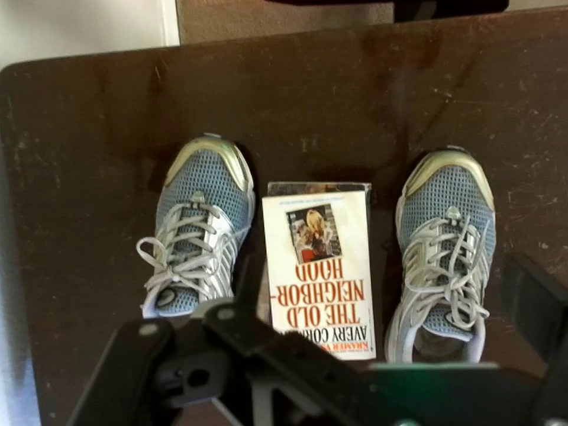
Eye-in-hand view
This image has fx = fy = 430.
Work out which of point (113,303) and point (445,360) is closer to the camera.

Point (445,360).

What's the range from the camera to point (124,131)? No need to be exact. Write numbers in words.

Five hundred twenty millimetres.

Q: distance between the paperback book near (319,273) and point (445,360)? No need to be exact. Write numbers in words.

One hundred fifty-three millimetres.

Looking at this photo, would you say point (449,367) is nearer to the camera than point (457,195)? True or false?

True.

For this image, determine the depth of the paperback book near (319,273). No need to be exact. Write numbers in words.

Four hundred forty-six millimetres.

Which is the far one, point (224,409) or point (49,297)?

Point (49,297).

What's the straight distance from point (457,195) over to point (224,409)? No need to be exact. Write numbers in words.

Three hundred fifty-four millimetres.

